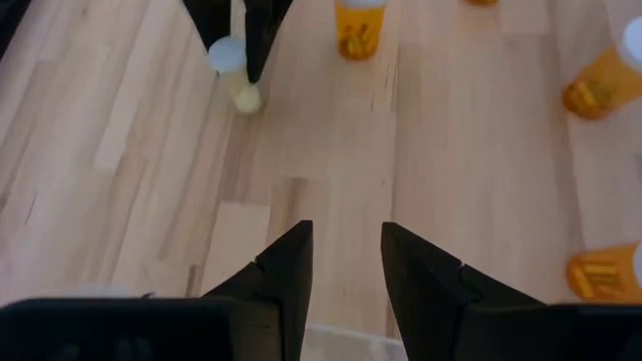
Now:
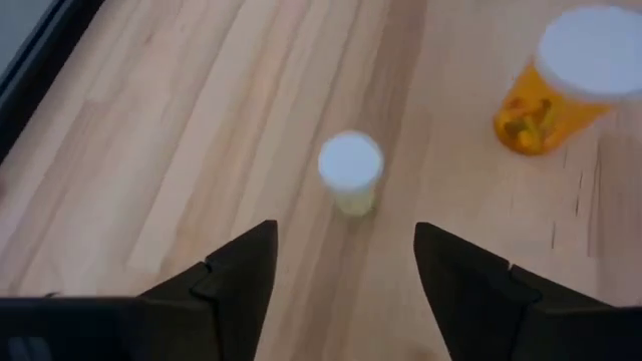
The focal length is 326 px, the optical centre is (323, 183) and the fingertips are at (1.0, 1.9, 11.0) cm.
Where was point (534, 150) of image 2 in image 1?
[359, 55]
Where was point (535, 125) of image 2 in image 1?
[358, 39]
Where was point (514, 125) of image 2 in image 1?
[346, 41]
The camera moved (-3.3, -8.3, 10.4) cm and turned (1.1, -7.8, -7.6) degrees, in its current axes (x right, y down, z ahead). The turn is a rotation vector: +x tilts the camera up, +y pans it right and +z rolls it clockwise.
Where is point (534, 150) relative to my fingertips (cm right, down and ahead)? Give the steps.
Same point in image 1: (359, 55)
Lens distortion: small
Without the rotation = (359, 55) rotated by (-1.1, 7.8, 7.6) degrees = (421, 68)
Parallax in x = 421 − 534 = -113 px
Pixels from centre = 421 − 323 = 98 px
Depth = (focal length × move right − pixels from centre × move ahead) / parallax = (326 × (-3.3) − 98 × 10.4) / (-113) = (-1075.8 − 1019.2) / (-113) = -2095 / (-113) = 18.5 cm
Right of the camera ≈ 12.1 cm
Down from the camera ≈ -1.9 cm
Offset = (right, down, depth) − fingertips = (12.1, -1.9, 18.5) − (1.0, 1.9, 11.0) = (11.1, -3.8, 7.5) cm
Between the fingers? no
